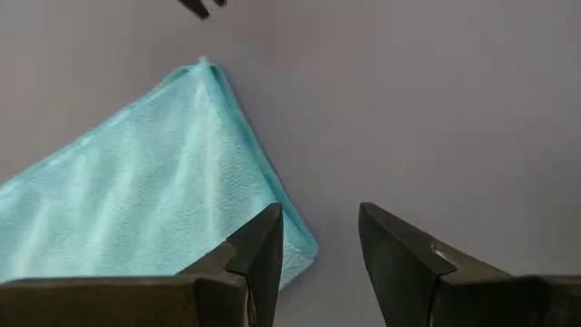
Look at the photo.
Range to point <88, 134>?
about 191 mm
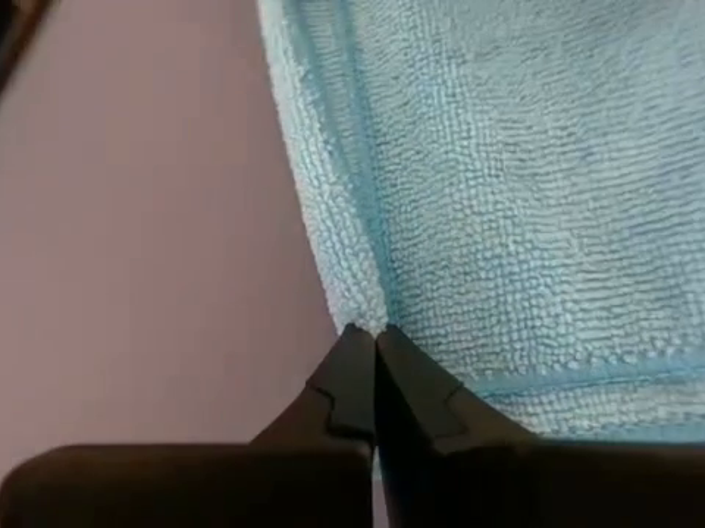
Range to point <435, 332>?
about 107 mm
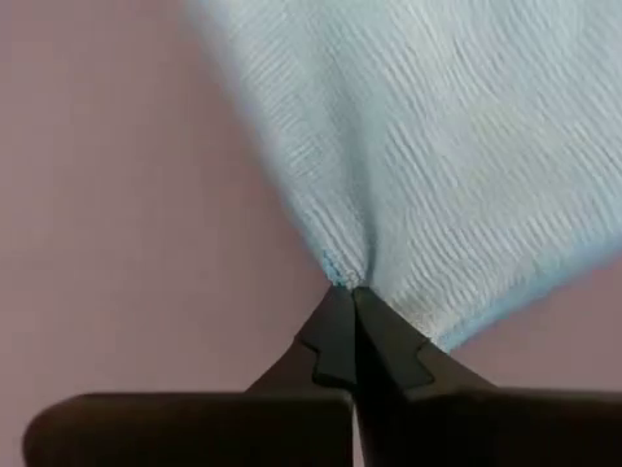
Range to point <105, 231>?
about 119 mm
